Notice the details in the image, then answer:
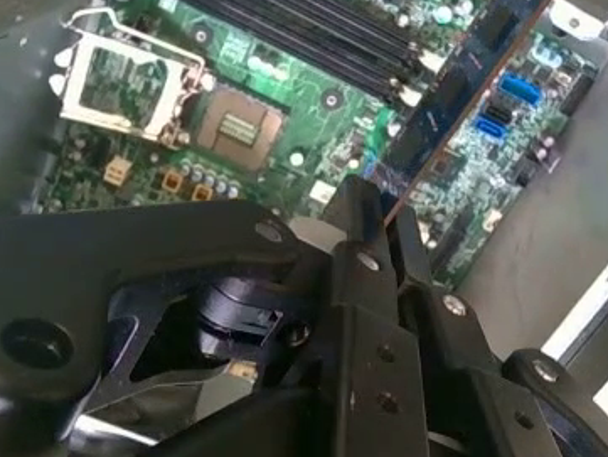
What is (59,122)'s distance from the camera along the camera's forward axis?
1.269 ft

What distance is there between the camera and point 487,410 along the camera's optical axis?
8.7 cm

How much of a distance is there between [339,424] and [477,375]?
0.098 ft

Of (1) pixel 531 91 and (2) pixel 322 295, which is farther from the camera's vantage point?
(1) pixel 531 91

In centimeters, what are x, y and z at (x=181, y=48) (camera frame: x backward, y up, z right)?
(-35.4, 9.4, -6.4)

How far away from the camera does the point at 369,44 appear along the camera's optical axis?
0.34 m

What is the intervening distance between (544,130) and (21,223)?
12.70 inches

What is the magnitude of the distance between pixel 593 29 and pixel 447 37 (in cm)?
14.8

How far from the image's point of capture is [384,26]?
0.34 m

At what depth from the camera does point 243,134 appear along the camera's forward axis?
0.37m

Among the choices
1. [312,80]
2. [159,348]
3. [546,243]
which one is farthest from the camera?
[312,80]

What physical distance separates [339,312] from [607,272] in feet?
0.54

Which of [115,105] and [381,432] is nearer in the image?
[381,432]

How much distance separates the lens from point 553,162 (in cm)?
34.9

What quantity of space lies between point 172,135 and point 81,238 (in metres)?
0.29

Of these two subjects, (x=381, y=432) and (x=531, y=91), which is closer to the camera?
(x=381, y=432)

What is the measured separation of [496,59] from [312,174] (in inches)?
9.68

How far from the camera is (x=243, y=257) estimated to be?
102 mm

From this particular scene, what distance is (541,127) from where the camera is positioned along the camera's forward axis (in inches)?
14.03

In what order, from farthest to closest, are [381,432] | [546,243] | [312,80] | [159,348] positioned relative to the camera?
[312,80] > [546,243] > [159,348] > [381,432]

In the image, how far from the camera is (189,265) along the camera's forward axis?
3.75 inches

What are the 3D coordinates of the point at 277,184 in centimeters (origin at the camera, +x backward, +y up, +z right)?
(-38.6, 2.5, -1.5)

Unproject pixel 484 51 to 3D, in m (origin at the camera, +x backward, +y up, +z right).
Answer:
(-0.144, 0.039, 0.040)
